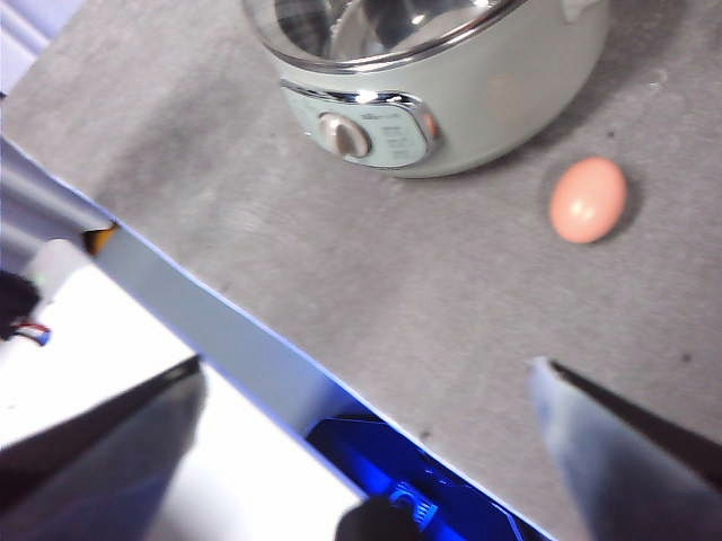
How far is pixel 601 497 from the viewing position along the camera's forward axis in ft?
0.333

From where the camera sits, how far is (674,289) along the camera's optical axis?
1.032ft

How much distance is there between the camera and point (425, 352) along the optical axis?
35.7 cm

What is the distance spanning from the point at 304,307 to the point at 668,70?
325 millimetres

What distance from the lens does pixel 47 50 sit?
29.23 inches

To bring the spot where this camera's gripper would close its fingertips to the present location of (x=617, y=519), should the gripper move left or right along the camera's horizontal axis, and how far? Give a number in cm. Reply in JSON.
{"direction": "right", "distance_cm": 4.7}

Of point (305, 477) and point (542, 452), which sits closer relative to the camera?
point (542, 452)

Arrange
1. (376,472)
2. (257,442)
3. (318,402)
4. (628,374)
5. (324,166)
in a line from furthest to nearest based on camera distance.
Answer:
(318,402)
(376,472)
(324,166)
(257,442)
(628,374)

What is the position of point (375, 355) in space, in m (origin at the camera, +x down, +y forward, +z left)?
(0.063, 0.371, -0.004)

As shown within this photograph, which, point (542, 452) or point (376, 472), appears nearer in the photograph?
point (542, 452)

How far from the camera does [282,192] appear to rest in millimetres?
466

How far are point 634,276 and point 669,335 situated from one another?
0.137 ft

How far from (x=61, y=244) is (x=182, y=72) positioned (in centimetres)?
23.6

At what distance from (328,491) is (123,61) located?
1.952 feet

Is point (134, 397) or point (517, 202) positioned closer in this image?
point (134, 397)

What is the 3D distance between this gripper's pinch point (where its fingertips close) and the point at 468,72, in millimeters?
221

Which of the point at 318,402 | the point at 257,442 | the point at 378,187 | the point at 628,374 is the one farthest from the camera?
the point at 318,402

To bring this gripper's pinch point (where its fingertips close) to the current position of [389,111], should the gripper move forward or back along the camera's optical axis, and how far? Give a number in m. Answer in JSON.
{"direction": "forward", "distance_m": 0.177}

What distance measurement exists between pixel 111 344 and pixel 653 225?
0.445 m

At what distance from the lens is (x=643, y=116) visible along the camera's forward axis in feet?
1.200

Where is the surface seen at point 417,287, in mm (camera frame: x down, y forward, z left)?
(14, 379, -36)

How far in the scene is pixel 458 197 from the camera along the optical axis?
1.301ft

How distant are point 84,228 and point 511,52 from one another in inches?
66.91

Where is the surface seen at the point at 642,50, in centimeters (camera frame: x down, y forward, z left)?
(-16.5, 38.5, -20.6)

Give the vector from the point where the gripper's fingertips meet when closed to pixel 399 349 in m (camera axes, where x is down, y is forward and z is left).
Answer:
(0.033, 0.232, -0.022)

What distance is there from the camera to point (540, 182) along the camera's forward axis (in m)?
0.376

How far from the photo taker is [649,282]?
0.322 meters
